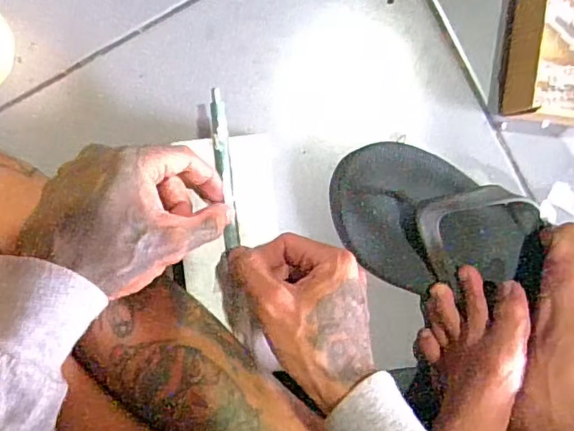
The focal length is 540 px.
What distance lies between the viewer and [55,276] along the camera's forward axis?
11.25 inches

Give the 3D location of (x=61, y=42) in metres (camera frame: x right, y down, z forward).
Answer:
(-0.173, -0.133, 0.414)

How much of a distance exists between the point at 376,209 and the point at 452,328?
0.376 ft

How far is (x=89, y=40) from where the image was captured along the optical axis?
417 millimetres

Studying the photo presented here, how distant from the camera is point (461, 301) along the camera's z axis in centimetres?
43.3

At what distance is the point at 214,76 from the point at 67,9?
12.1 cm

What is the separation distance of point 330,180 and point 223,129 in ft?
0.34

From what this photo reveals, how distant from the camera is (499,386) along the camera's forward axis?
15.43 inches

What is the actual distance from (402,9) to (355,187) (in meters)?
0.15

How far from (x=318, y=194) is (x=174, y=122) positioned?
0.13 metres

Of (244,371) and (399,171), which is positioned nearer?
(244,371)

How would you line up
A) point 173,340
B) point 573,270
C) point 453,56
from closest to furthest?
point 173,340
point 573,270
point 453,56

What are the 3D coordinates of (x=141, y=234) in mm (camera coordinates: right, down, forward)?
(-85, 11, 314)

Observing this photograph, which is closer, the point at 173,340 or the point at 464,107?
the point at 173,340

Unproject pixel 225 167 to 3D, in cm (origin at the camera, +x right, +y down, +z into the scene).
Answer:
(-4.5, -3.5, 39.5)

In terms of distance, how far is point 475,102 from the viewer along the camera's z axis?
454 mm

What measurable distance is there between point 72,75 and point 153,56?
0.207 ft

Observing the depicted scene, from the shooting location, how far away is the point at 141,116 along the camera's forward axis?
0.42 meters

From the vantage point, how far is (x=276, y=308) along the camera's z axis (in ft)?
1.07

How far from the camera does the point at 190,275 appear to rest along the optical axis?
403 millimetres

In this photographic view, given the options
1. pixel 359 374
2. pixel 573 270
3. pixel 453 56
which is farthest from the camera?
pixel 453 56

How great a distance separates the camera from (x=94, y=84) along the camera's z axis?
419mm

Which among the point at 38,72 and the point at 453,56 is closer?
the point at 38,72
